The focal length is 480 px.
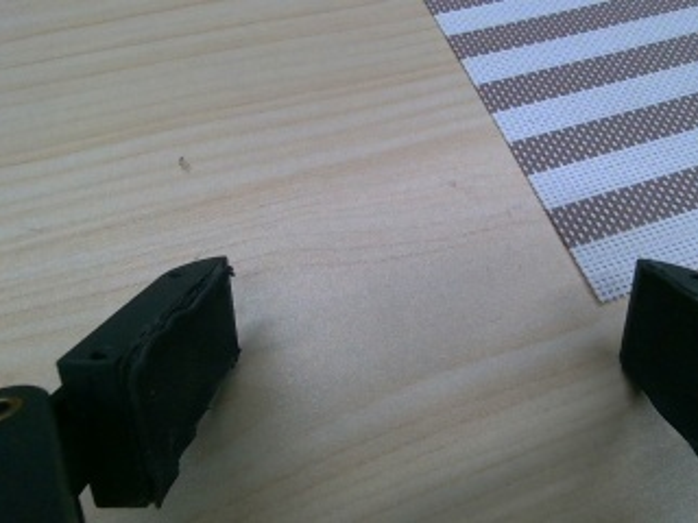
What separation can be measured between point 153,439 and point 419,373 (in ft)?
0.175

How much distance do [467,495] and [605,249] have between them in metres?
0.065

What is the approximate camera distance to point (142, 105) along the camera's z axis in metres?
0.141

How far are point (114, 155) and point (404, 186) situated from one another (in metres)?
0.079

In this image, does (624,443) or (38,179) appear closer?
(624,443)

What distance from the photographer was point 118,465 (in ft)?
0.207

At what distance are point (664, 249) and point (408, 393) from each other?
7.1 cm

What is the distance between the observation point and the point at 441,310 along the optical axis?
105 millimetres

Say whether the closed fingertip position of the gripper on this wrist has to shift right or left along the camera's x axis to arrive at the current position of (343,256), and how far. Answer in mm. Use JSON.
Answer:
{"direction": "left", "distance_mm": 21}

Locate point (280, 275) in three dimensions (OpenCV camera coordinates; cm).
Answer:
(-1.6, 0.3, 11.2)

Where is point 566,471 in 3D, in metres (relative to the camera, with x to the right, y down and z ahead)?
(0.042, 0.041, 0.088)

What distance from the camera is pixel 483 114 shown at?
0.131m

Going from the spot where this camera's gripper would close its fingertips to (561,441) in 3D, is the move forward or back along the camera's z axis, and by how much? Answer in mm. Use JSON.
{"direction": "back", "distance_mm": 22}

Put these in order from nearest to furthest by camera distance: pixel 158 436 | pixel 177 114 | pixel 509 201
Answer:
pixel 158 436 → pixel 509 201 → pixel 177 114

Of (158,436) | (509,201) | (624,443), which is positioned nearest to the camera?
(158,436)

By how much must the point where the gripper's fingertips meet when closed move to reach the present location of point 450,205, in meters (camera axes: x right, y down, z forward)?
(0.006, -0.022, 0.005)

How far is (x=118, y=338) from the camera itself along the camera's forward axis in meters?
0.065

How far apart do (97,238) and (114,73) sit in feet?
0.192

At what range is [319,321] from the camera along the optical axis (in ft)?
0.349

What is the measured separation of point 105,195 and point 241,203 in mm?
35

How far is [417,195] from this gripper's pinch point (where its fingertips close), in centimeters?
2.6

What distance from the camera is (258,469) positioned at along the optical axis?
9.3cm

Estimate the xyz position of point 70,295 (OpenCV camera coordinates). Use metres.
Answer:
(-0.063, 0.008, 0.114)

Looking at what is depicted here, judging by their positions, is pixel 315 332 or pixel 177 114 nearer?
pixel 315 332

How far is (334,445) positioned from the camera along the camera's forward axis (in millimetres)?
94

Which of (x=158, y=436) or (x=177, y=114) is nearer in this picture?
(x=158, y=436)

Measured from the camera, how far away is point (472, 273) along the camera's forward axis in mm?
109
